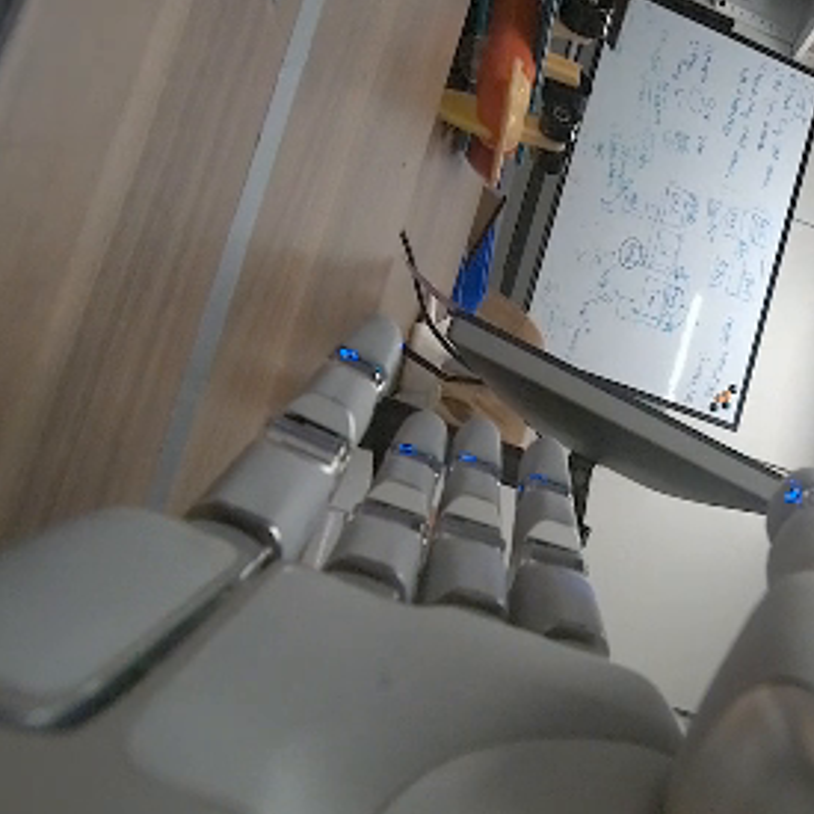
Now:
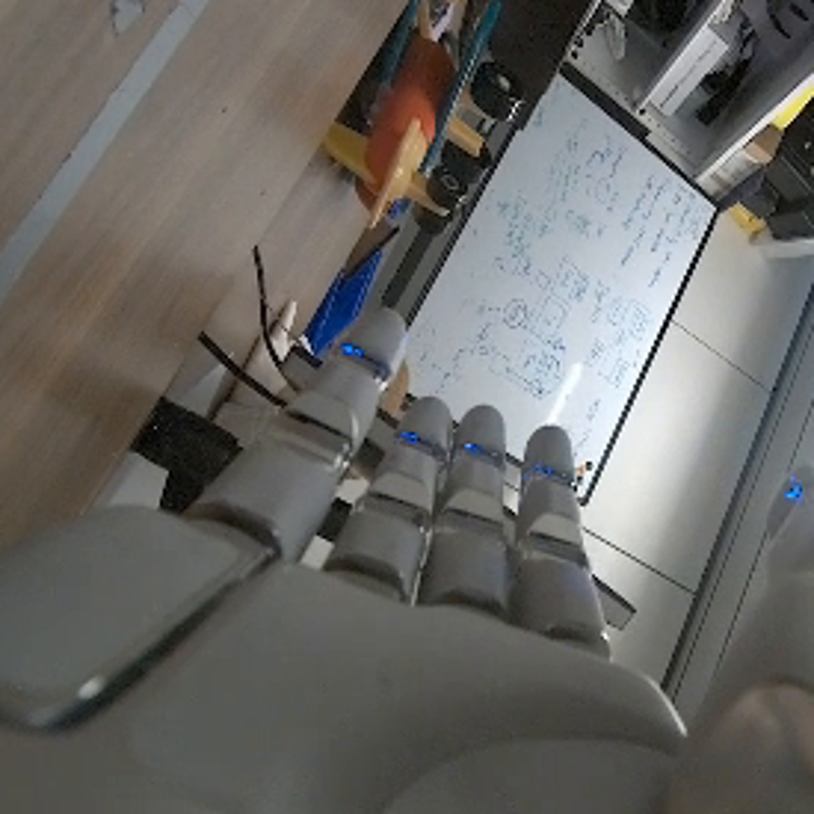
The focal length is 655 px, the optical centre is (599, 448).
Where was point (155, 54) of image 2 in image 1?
[306, 20]
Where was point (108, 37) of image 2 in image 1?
[269, 6]
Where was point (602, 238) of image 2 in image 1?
[704, 150]
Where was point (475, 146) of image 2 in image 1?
[573, 76]
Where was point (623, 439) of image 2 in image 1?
[762, 354]
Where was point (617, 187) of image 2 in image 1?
[711, 92]
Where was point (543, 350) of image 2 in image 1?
[665, 283]
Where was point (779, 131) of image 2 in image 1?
out of view
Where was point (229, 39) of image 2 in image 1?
out of view
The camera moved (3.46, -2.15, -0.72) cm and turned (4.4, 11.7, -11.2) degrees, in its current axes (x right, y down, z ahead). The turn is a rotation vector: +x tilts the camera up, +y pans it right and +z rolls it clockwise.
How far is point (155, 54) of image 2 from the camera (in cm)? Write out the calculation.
Match in image 1: (306, 20)
Lens distortion: small, but non-square pixels can throw off triangulation
Estimated depth ≈ 25.4 cm
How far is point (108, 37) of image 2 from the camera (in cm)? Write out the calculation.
Match in image 1: (269, 6)
Lens distortion: small, but non-square pixels can throw off triangulation
Estimated depth ≈ 22.4 cm
